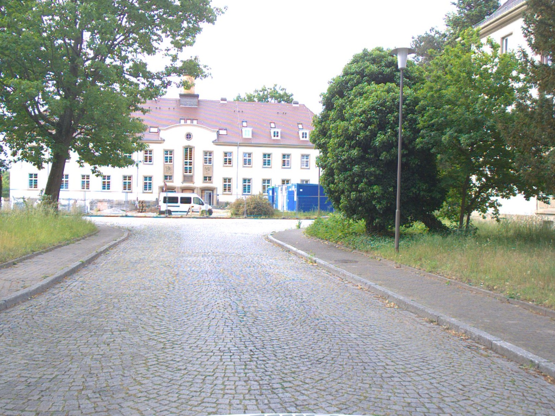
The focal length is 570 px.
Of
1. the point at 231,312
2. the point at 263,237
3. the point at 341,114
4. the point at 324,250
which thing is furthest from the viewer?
the point at 263,237

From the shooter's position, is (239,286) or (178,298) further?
(239,286)

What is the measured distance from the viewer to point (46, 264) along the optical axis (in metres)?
13.4

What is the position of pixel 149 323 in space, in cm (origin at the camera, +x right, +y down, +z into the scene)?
(-166, 143, 731)

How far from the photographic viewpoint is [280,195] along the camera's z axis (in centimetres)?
6355

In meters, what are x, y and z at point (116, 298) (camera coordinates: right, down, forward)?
(-2.65, 1.42, 9.26)

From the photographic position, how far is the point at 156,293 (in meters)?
9.76

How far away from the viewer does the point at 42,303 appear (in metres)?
8.93

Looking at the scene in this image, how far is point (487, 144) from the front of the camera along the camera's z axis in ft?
65.9

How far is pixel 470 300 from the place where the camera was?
9.51 meters

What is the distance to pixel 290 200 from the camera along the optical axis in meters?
56.7

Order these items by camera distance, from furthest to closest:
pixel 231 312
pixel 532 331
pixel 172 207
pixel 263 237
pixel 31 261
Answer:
1. pixel 172 207
2. pixel 263 237
3. pixel 31 261
4. pixel 231 312
5. pixel 532 331

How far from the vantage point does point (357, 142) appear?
18541 millimetres

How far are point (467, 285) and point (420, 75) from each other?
11124 mm

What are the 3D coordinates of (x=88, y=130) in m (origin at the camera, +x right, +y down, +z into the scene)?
(-10.43, -4.10, 30.99)

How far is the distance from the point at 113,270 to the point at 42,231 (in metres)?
6.57

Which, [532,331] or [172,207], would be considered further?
[172,207]

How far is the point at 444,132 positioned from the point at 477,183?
411 cm

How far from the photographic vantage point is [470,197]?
21089mm

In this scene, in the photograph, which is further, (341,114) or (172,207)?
(172,207)

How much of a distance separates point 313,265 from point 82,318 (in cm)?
863

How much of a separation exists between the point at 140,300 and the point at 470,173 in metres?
15.7

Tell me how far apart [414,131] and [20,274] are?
40.2ft
